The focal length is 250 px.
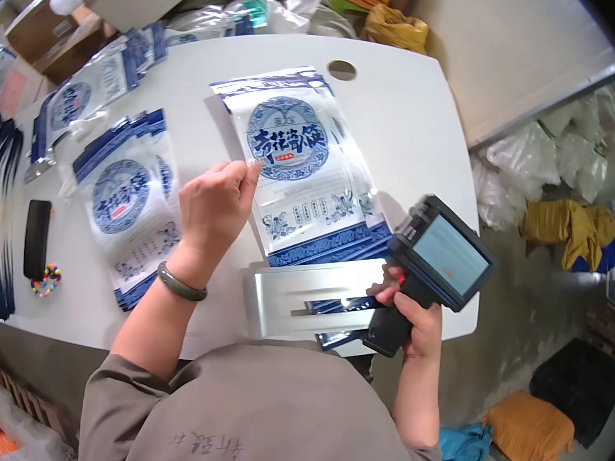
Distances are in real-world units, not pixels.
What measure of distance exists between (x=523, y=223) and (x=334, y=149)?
1.522 meters

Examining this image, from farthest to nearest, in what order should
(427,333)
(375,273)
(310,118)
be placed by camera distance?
1. (375,273)
2. (310,118)
3. (427,333)

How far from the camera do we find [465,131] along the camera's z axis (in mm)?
934

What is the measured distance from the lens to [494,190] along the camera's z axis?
91.4 centimetres

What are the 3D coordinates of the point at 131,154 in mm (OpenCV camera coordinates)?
(-288, -135, 331)

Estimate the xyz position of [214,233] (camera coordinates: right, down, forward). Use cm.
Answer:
(-10.1, 0.2, 26.2)

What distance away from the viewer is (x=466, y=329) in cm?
38.1

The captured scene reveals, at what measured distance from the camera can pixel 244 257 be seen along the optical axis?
360 millimetres

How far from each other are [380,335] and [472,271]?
6.16 inches

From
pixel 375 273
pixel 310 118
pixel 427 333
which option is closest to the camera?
pixel 427 333

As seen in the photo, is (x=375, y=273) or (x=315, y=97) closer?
(x=315, y=97)

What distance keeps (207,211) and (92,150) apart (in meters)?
0.317

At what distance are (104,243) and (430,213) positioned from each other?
0.470 metres

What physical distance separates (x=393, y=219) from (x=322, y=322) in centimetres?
19.4

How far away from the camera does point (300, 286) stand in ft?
1.197

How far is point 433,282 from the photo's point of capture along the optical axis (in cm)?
28.6

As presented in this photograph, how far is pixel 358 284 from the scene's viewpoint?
0.383 meters

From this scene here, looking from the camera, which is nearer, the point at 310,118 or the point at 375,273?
the point at 310,118

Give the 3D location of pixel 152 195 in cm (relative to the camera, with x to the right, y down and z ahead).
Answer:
(-23.4, -5.8, 33.0)

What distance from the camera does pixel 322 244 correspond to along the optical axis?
0.348 metres

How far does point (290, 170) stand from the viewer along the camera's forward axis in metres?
0.335

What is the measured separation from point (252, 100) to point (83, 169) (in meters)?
0.333
